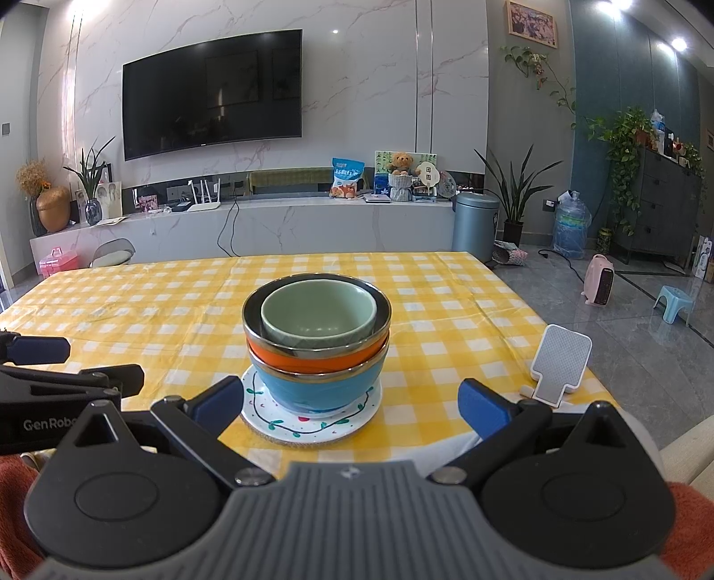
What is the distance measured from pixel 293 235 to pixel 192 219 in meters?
0.632

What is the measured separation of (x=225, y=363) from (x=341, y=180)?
1768mm

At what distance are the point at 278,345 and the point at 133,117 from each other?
7.540ft

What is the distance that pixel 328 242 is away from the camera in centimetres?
191.5

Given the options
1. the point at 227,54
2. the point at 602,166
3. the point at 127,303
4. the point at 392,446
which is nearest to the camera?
the point at 392,446

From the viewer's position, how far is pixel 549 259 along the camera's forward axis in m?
1.977

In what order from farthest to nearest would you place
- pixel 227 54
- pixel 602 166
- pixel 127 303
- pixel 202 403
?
pixel 602 166 > pixel 227 54 > pixel 127 303 > pixel 202 403

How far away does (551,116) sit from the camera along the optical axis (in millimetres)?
1809

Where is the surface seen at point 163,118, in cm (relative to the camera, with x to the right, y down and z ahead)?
(-119.7, -116.1, 163.7)

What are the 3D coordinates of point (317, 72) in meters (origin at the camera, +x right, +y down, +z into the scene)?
(-0.212, -1.383, 1.678)

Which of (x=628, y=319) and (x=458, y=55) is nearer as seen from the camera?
(x=628, y=319)

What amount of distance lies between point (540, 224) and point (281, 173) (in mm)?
1881

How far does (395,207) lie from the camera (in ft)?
6.073

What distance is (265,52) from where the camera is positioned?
4.985ft

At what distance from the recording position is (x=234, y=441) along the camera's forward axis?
0.932 ft

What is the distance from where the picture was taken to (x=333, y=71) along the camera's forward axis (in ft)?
5.503

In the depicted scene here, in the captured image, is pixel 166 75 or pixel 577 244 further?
pixel 577 244

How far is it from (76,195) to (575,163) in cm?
381.2

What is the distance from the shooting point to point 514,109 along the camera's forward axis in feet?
5.968

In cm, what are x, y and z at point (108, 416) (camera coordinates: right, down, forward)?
(-6.4, 3.1, 6.7)

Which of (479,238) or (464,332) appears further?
(479,238)

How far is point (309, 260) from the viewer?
0.711 m

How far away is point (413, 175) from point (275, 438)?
192.9 centimetres
